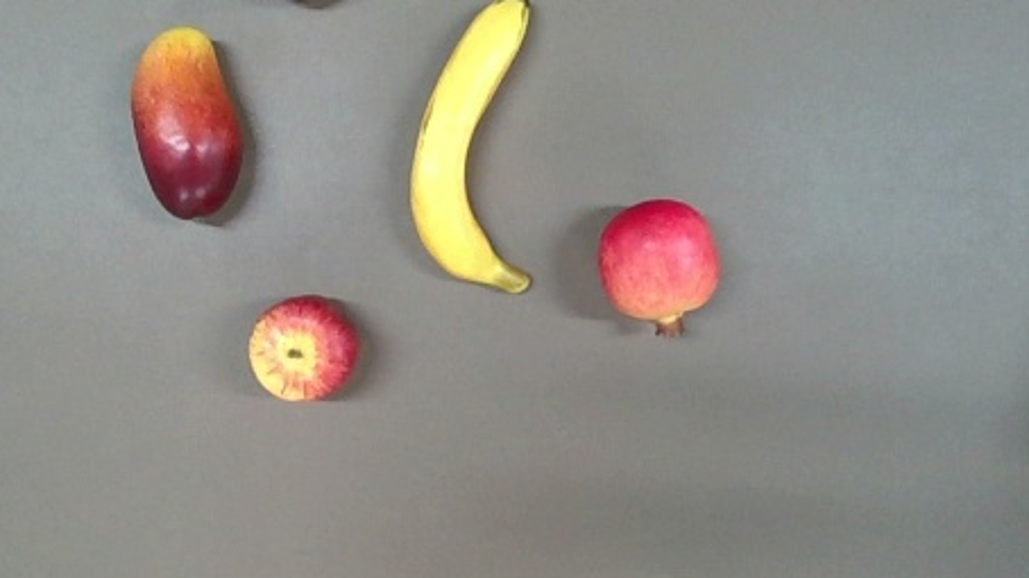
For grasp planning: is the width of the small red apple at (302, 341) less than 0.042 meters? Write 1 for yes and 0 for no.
0
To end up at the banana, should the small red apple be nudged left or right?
right
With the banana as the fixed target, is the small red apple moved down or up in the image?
up
